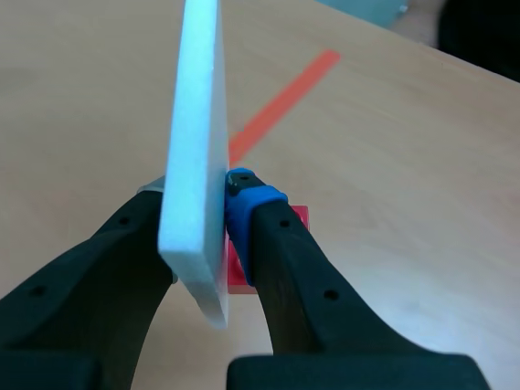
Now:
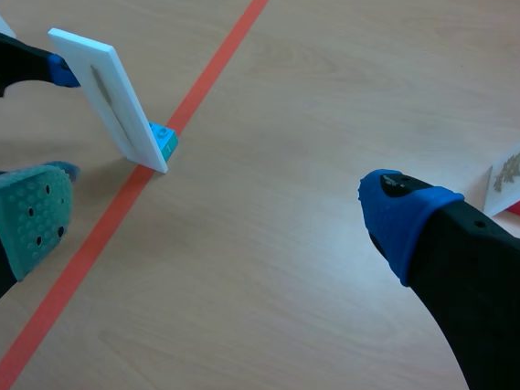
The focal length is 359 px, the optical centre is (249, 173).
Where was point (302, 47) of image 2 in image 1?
[329, 176]
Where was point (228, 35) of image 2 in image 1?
[234, 135]
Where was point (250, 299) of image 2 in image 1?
out of view
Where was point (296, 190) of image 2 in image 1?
out of view
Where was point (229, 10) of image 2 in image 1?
[245, 102]
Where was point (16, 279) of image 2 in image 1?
on the gripper
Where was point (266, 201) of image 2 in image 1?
out of view
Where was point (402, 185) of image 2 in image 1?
on the gripper
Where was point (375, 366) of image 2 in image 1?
out of view
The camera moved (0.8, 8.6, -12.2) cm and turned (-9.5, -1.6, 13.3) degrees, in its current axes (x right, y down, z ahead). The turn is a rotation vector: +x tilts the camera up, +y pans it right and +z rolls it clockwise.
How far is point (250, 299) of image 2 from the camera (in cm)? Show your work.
In image 1: out of view, so can't triangulate
Depth ≈ 28.8 cm
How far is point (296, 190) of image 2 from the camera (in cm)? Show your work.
In image 1: out of view, so can't triangulate
Depth ≈ 33.3 cm
